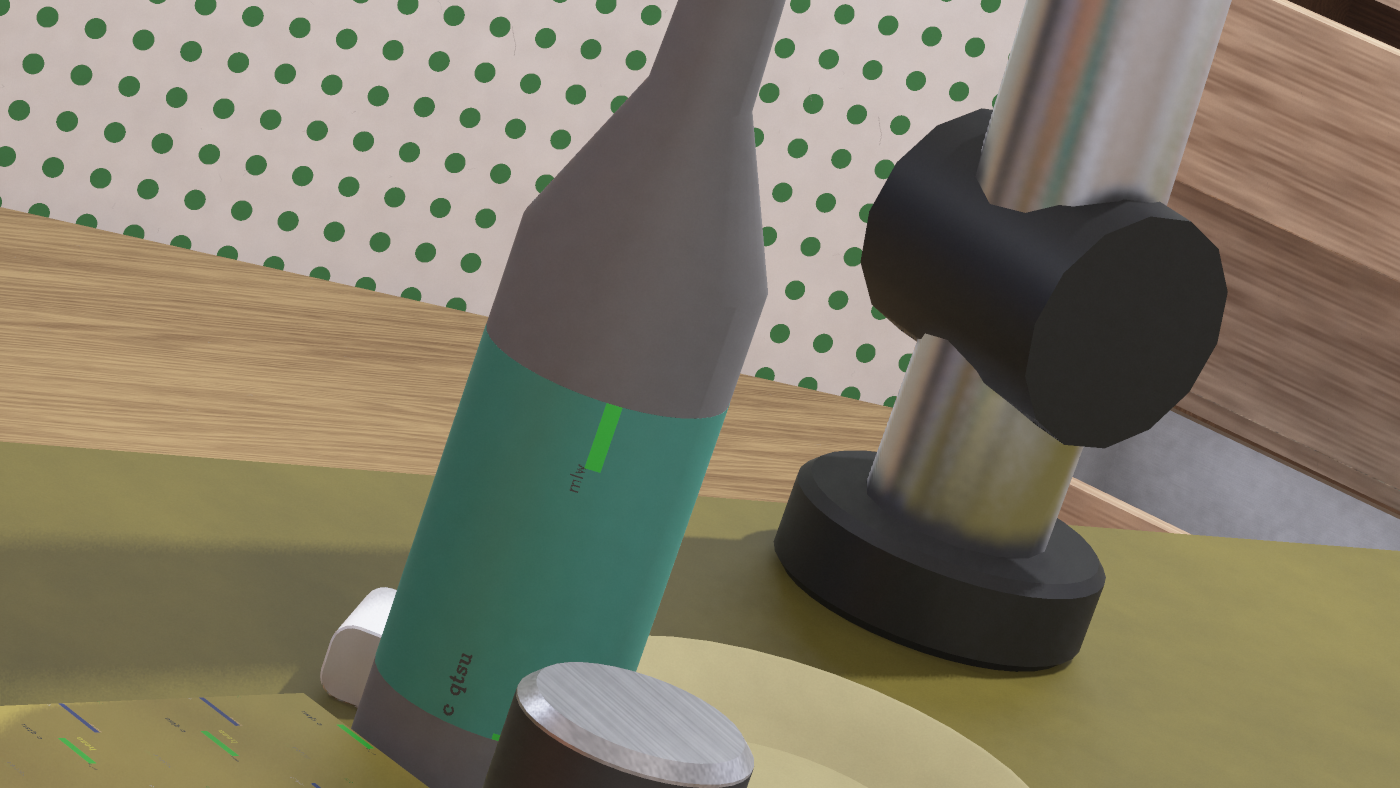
Can you tell how much farther the camera is from the spot at (519,96) than from the spot at (1136,565), in meters? Use a full sentence.

Taking the spot at (1136,565) as the reference, the spot at (519,96) is farther away by 2.17m.

I'm wondering how far the spot at (1342,757) is from the spot at (877,189). In meters, please. Use a full sentence.

Between the spot at (877,189) and the spot at (1342,757), the distance is 2.44m.

what is distance between the spot at (1136,565) and the spot at (519,96)
In meters, please. Use a full sentence.

The distance of the spot at (1136,565) from the spot at (519,96) is about 2.22m.

Which object lies further away from the lens, the spot at (1342,757) or the spot at (113,125)? Use a full sentence.

Between the spot at (113,125) and the spot at (1342,757), the one that lies farther from the camera is the spot at (113,125).

The spot at (877,189) — depth, in meters? Use a full sentence.

Along the camera's viewing axis, the spot at (877,189) is 4.43m out.

How much is the distance from the spot at (113,125) to the spot at (15,529), in meters? Use a full sentence.

The real-world distance between the spot at (113,125) and the spot at (15,529) is approximately 2.47m.

If I'm looking through this camera, how far away is the spot at (1211,173), in meters? Use a full sentence.

Along the camera's viewing axis, the spot at (1211,173) is 3.13m out.

What's the distance from my viewpoint to the spot at (15,529), in meters? Use a full sentence.

The camera is separated from the spot at (15,529) by 1.79m.

